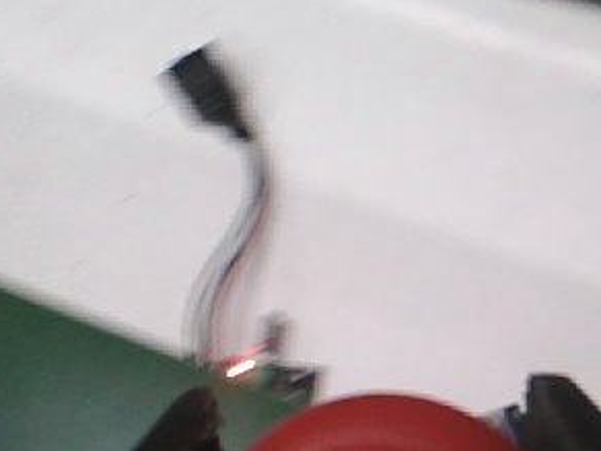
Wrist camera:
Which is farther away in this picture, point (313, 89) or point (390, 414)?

Farther: point (313, 89)

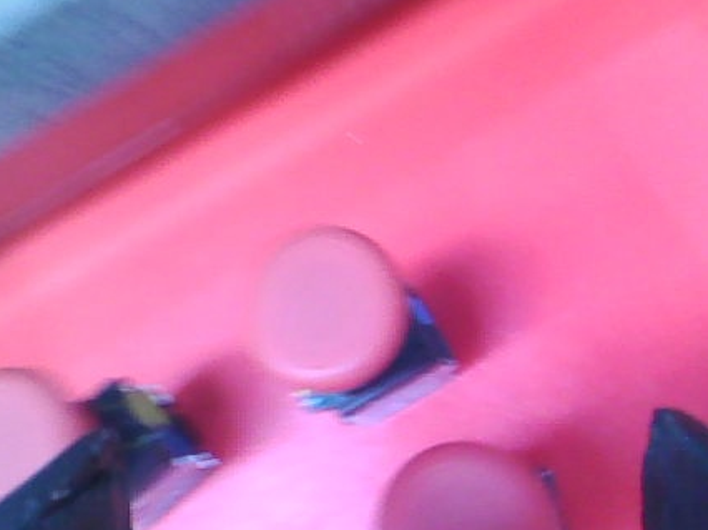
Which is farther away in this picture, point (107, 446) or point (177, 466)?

Farther: point (177, 466)

